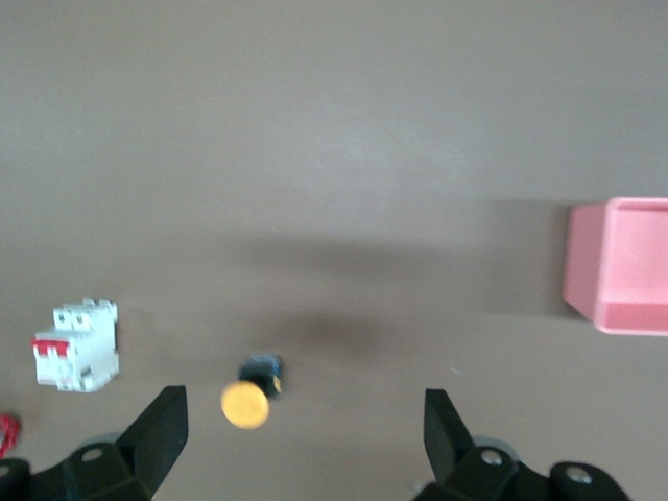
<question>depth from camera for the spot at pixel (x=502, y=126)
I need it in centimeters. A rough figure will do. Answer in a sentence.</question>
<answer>The depth of the spot at pixel (x=502, y=126) is 37cm.</answer>
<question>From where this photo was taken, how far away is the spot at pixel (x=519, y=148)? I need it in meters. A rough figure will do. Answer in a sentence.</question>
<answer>Measured from the camera, the spot at pixel (x=519, y=148) is 0.37m away.</answer>
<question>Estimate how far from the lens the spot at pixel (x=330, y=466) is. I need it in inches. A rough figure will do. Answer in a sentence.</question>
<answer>The depth of the spot at pixel (x=330, y=466) is 17in.</answer>
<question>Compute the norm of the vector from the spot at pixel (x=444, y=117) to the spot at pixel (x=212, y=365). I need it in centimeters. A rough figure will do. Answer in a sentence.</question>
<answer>Measured point to point, the spot at pixel (x=444, y=117) and the spot at pixel (x=212, y=365) are 34cm apart.</answer>
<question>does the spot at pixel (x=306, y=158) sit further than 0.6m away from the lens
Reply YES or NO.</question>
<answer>NO.</answer>
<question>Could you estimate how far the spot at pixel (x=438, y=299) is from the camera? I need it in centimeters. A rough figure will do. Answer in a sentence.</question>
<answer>The spot at pixel (x=438, y=299) is at a depth of 40cm.</answer>
